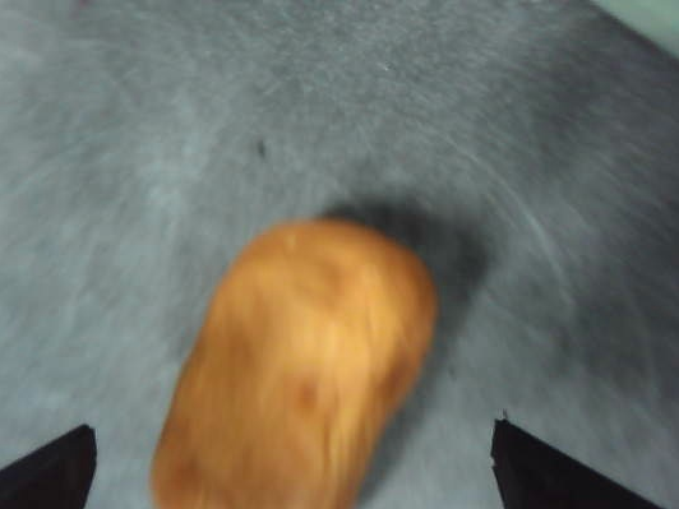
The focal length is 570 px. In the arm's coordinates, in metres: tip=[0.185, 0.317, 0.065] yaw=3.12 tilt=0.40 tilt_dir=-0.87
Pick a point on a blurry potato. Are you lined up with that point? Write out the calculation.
Blurry potato: at (296, 401)
Spot straight below the gripper: (298, 442)
Error right in the image ≈ 0.003 m
Error up in the image ≈ 0.011 m
Image right, in the arm's axes = (cos(yaw), sin(yaw)) = (cos(3.12), sin(3.12)) = (-1.000, 0.022)
Image up, in the arm's axes = (-sin(yaw), cos(yaw)) = (-0.022, -1.000)
Move = error right * image right + error up * image up = 0.003 * (-1.000, 0.022) + 0.011 * (-0.022, -1.000) = (-0.003, -0.011) m
Target = tip + move = (0.185, 0.317) + (-0.003, -0.011) = (0.182, 0.306) m
Length of the move = sqrt((-0.003)^2 + (-0.011)^2) = 0.011 m
Lined up (within 0.02 m)? 0.011 < 0.02, so yes
